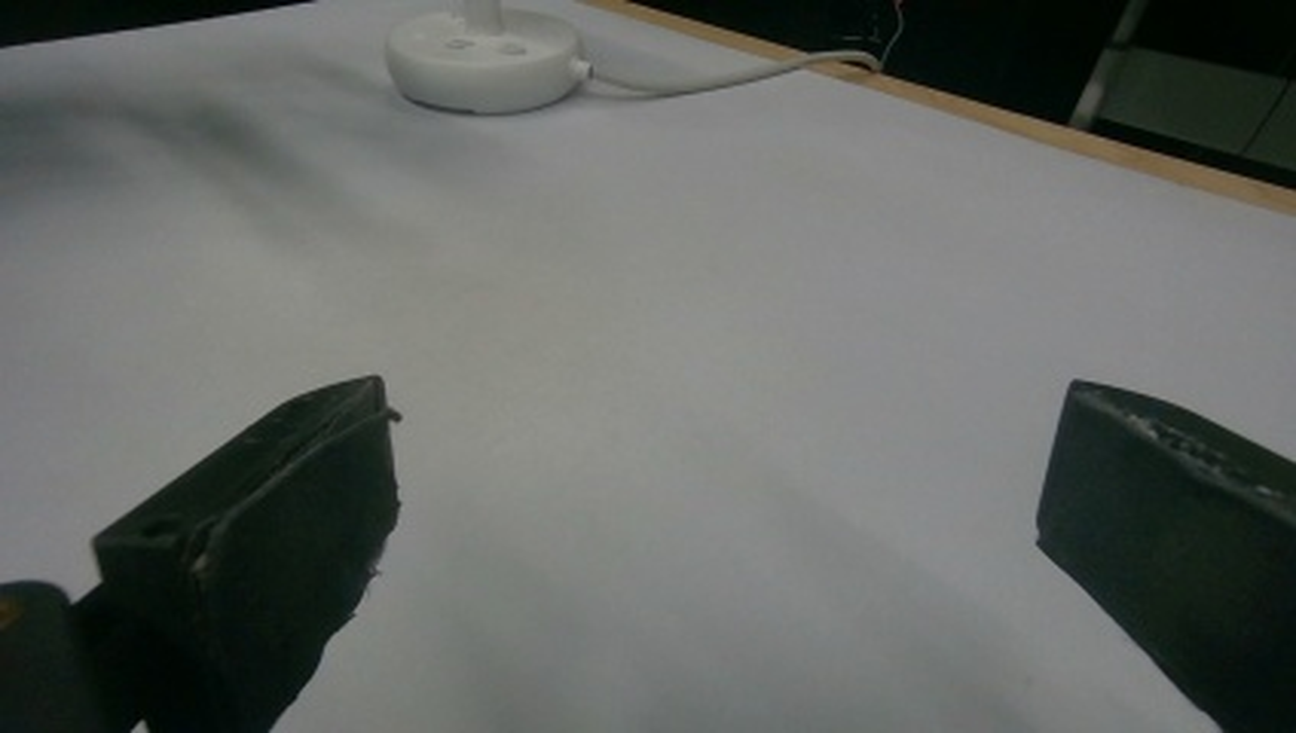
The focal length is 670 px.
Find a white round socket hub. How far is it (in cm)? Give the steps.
Position in the image: (466, 68)
Edges: (389, 61), (579, 61)
Apparent span = 579 - 389 = 190 px
Real span: about 10.8 cm
Distance from the camera = focal length * real span / apparent span = 670 * 10.8 / 190 = 38.1 cm
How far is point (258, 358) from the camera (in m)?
0.223
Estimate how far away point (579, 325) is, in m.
0.244
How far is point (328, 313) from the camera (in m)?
0.242
